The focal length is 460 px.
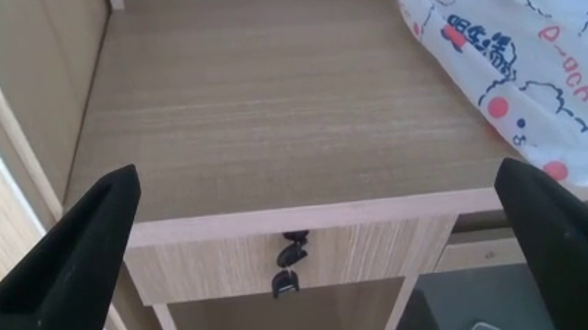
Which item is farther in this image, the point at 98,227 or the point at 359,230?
the point at 359,230

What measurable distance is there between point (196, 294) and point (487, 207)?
276mm

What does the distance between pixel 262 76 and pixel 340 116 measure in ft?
0.311

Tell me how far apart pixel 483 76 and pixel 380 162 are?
0.117 metres

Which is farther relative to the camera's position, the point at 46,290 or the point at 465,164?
the point at 465,164

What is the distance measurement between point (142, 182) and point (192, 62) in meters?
0.167

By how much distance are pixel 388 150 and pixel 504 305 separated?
0.866 m

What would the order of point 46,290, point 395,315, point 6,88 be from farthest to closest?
point 395,315
point 6,88
point 46,290

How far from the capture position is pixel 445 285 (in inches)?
43.05

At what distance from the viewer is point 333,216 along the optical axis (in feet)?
1.174

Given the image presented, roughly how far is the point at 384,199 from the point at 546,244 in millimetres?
252

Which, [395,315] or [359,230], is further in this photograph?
[395,315]

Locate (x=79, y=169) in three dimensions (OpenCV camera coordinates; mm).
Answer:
(-177, 4, 365)

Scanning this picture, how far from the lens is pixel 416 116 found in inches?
16.79

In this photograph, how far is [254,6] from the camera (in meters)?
0.555

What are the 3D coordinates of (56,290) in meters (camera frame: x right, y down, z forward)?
(-0.044, 0.023, 0.081)

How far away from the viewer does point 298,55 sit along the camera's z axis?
48.8cm

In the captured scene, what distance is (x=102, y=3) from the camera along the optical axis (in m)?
0.518

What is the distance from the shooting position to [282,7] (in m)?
0.557

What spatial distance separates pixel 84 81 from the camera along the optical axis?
0.421 meters

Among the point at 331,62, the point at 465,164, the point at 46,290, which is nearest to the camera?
the point at 46,290

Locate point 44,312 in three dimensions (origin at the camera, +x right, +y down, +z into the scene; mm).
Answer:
(-44, 26, 76)

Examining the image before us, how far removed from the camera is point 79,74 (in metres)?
0.405
